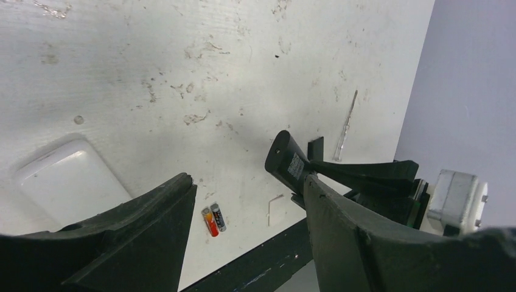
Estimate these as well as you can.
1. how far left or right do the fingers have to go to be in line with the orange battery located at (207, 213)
2.2 in left to line up with the orange battery located at (207, 213).
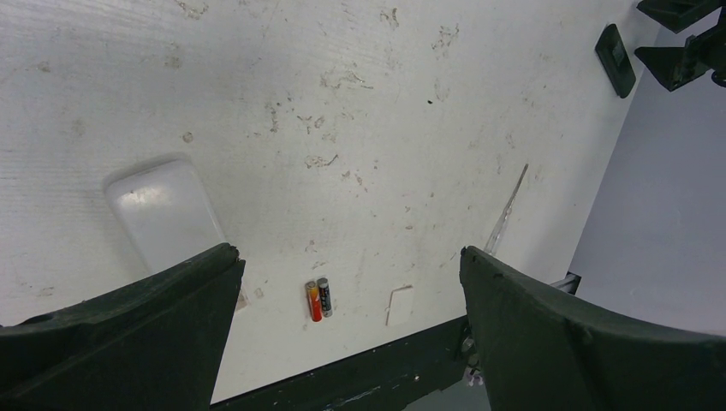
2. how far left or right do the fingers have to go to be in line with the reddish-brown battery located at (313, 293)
1.6 in left to line up with the reddish-brown battery located at (313, 293).
